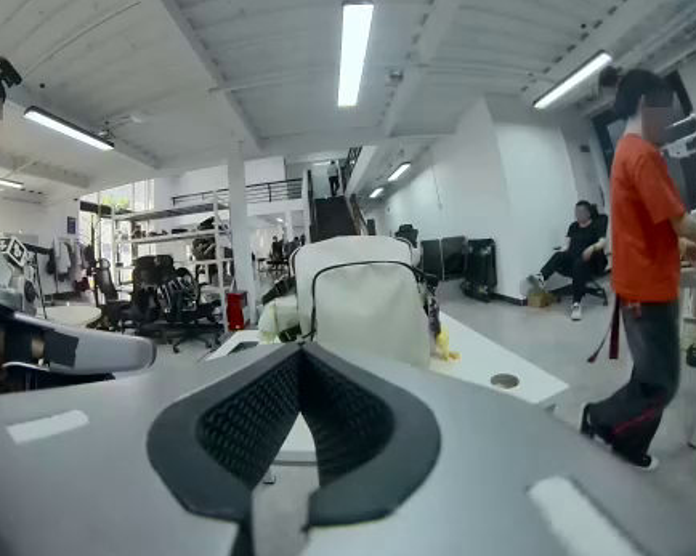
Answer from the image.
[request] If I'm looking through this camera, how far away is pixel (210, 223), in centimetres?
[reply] roughly 295.5 centimetres
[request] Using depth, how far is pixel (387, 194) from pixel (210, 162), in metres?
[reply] roughly 3.960 metres
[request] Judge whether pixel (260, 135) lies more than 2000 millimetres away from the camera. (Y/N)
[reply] Y
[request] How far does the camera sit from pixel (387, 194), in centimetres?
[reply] roughly 552.5 centimetres
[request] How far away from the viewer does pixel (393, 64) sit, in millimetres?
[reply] roughly 1922 millimetres
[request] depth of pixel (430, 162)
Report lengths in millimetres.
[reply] roughly 4279 millimetres
